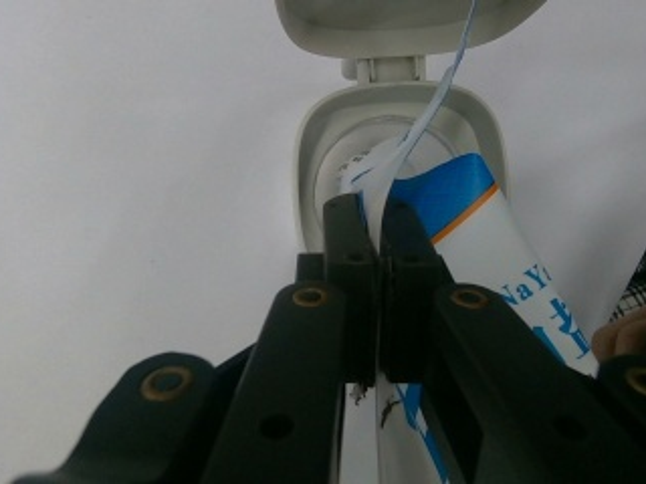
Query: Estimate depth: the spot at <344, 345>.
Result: 2.7 in.
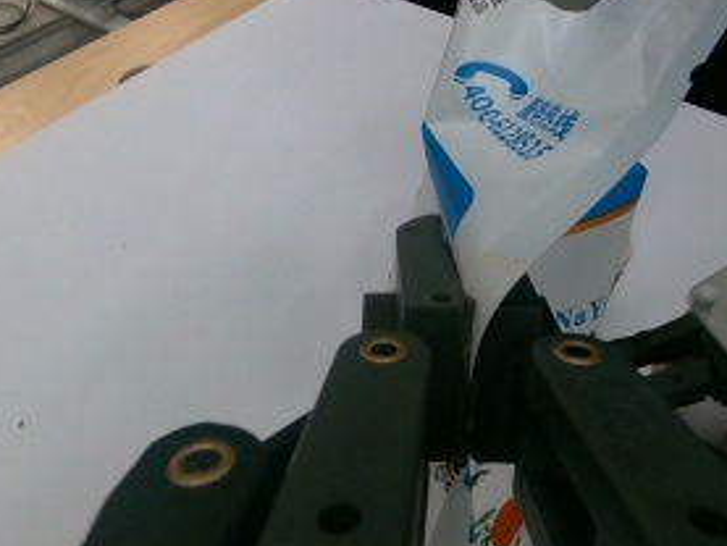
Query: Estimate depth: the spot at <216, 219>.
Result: 14.4 in.
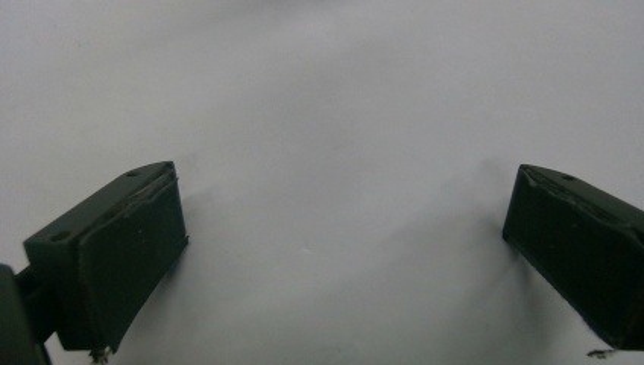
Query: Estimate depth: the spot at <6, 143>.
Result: 4.1 in.
